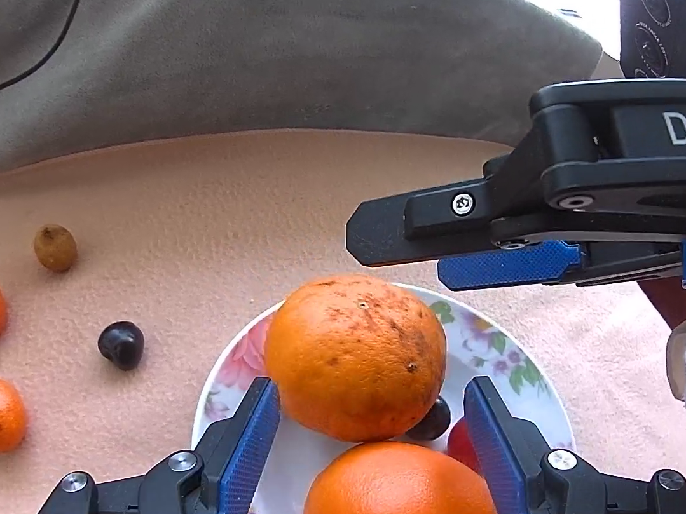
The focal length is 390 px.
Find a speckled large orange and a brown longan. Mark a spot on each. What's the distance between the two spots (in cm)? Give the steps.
Speckled large orange: pixel (356, 356), depth ≈ 13.1 cm
Brown longan: pixel (54, 248), depth ≈ 16.8 cm
Gap in the image plane ≈ 18.1 cm
Depth gap = 16.8 − 13.1 = 3.7 cm
Total distance = √(gap in the image plane² + depth gap²) = √(18.1² + 3.7²) = 18.5 cm
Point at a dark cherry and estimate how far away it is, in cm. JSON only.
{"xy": [121, 345], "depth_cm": 15.7}
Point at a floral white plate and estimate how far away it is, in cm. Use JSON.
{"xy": [533, 402], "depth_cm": 19.1}
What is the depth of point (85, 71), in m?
0.171
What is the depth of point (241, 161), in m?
0.279
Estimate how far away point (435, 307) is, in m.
0.213
